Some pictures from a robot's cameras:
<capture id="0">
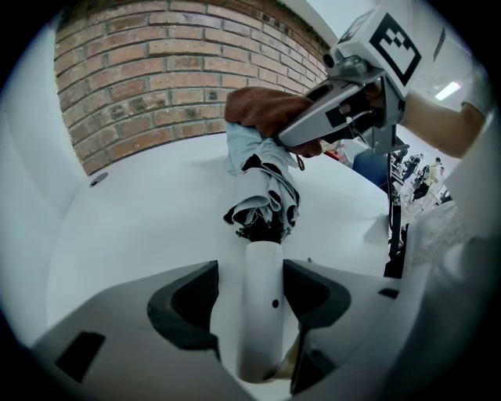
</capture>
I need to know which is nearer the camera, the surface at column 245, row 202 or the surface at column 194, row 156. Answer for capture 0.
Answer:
the surface at column 245, row 202
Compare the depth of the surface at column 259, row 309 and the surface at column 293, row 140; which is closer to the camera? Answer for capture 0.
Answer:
the surface at column 259, row 309
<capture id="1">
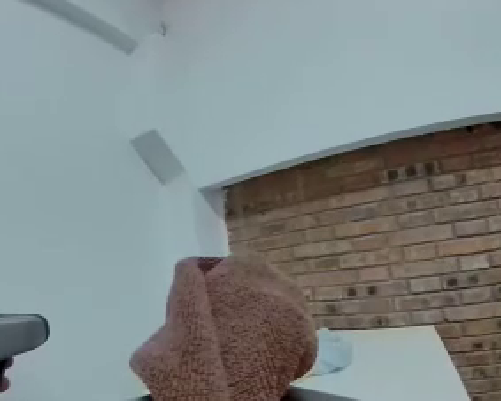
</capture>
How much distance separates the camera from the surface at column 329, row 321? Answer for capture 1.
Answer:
100.5 centimeters
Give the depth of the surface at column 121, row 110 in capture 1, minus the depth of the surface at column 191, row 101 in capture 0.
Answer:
85.2 centimeters
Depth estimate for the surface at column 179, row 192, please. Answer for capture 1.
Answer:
120.9 centimeters
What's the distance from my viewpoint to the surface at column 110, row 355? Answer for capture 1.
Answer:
75.9 centimeters
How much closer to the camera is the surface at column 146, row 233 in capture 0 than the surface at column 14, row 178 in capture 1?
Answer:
57.2 centimeters
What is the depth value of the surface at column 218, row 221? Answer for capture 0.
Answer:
15.3 centimeters
